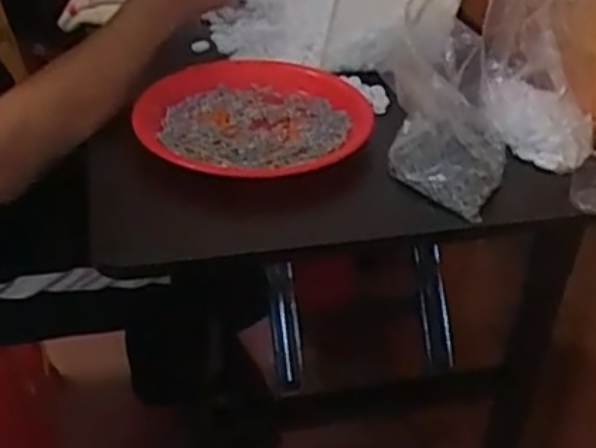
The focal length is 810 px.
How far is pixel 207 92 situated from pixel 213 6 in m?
0.174

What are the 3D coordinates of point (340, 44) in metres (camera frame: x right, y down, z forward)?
(0.051, -0.215, 0.975)

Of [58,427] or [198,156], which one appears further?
[58,427]

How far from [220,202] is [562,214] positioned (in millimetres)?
326

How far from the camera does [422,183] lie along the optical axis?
29.70 inches

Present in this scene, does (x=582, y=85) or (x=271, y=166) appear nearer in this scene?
(x=271, y=166)

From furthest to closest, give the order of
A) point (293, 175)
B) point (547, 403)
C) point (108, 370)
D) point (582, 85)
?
1. point (108, 370)
2. point (547, 403)
3. point (582, 85)
4. point (293, 175)

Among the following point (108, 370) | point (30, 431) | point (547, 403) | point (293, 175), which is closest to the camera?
point (293, 175)

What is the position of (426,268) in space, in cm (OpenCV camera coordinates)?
(13.9, 4.8, 87.6)

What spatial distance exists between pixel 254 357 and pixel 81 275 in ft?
0.880

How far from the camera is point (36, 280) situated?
1003mm

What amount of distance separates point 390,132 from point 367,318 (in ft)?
0.901

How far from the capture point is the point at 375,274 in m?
0.909

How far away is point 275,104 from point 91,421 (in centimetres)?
66.7

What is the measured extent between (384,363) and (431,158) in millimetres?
344

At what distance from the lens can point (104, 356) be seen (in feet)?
4.723

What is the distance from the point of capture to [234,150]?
828 millimetres

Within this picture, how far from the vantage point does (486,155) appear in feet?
2.554

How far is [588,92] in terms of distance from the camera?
0.881 metres

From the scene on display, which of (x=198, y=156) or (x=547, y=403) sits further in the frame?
(x=547, y=403)

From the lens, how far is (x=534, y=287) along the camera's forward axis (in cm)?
82.7

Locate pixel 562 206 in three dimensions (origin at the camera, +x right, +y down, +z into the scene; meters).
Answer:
(0.247, -0.017, 0.759)

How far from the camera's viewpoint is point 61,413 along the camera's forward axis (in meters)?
1.309
